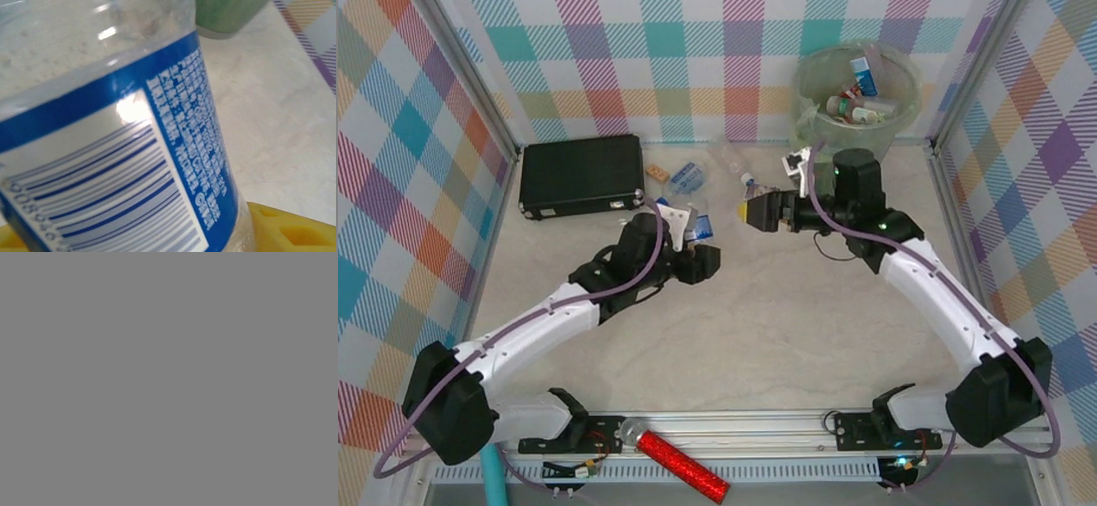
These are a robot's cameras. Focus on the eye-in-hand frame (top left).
[request] Given pixel (x=202, y=24) and pixel (x=265, y=26), return the one farther from the camera.
[reply] pixel (x=265, y=26)
[request] I'm trying to tell which is farther from the camera, pixel (x=244, y=175) or pixel (x=304, y=147).
[reply] pixel (x=304, y=147)
[request] Check whether the distance from the camera to pixel (x=259, y=227) is below 0.1 m.
[reply] yes
[request] Tell me how far into the scene pixel (x=261, y=151) sits, measured from the camera.
[reply] 0.380 m
[request] Pixel (x=259, y=227) and pixel (x=261, y=151): distance?
[reply] 0.332 m
